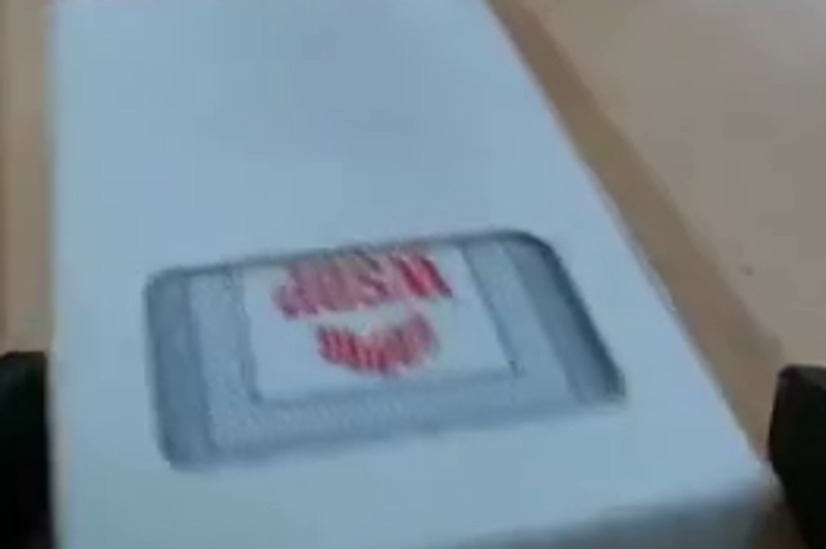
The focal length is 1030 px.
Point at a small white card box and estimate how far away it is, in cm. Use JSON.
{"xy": [369, 440], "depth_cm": 8.8}
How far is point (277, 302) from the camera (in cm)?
9.9
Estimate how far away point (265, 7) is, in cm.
14.0
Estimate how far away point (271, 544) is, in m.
0.080
